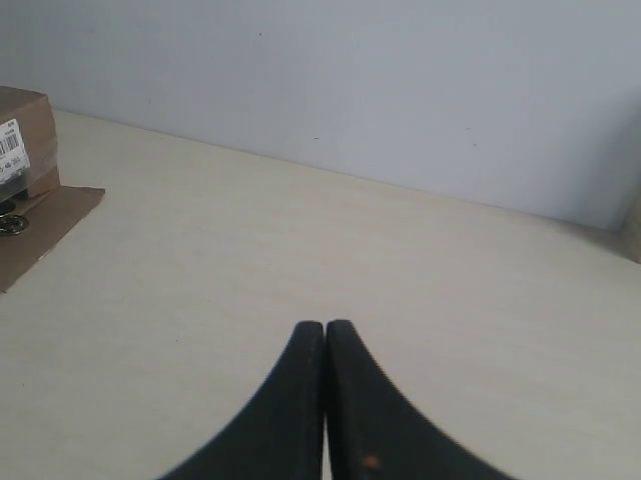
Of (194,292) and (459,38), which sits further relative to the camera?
(459,38)

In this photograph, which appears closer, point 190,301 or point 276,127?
point 190,301

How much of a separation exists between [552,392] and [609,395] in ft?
0.162

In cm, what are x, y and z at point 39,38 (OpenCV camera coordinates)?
(-39.3, -25.6, 70.1)

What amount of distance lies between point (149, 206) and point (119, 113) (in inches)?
10.46

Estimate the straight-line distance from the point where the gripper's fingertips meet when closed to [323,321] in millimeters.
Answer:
302

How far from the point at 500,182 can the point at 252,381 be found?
44.2cm

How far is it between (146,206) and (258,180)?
0.498 feet

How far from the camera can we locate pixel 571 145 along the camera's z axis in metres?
0.605

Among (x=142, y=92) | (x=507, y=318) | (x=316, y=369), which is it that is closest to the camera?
(x=316, y=369)

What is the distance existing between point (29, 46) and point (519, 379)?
75.3 cm

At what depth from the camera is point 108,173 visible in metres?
0.584

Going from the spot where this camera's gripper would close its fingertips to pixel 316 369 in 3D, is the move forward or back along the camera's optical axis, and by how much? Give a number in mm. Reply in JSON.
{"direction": "back", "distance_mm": 28}

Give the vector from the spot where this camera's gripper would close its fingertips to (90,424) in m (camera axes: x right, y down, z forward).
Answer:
(-0.141, 0.092, 0.186)

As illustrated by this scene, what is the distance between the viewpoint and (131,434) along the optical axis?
0.304 m

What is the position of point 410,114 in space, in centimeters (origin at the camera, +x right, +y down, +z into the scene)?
(11.6, -13.5, 63.0)

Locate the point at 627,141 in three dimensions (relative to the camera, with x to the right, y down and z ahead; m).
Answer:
(0.365, -0.093, 0.590)

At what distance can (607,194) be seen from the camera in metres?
0.626

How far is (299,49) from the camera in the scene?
0.623m

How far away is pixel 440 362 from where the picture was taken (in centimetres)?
39.6

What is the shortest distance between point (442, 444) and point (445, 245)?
1.669ft

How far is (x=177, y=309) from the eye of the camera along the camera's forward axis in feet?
1.326

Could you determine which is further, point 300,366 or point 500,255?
point 500,255

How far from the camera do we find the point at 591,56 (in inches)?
21.79

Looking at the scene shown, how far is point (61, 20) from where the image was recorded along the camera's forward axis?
681 mm

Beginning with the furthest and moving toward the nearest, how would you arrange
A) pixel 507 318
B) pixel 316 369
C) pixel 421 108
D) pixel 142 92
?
pixel 142 92 → pixel 421 108 → pixel 507 318 → pixel 316 369

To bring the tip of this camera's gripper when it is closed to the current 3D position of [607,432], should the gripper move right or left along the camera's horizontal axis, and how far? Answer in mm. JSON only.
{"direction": "right", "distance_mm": 208}
